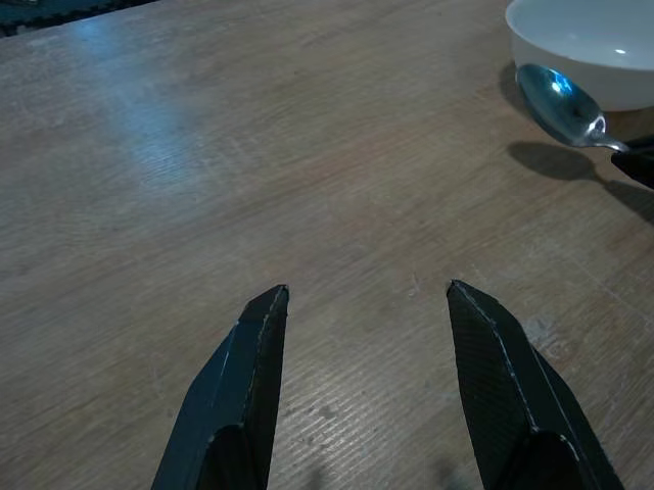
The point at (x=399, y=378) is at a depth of 0.18 meters.
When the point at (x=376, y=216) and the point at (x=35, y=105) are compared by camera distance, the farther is the point at (x=35, y=105).
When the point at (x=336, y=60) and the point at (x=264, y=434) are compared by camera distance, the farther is the point at (x=336, y=60).
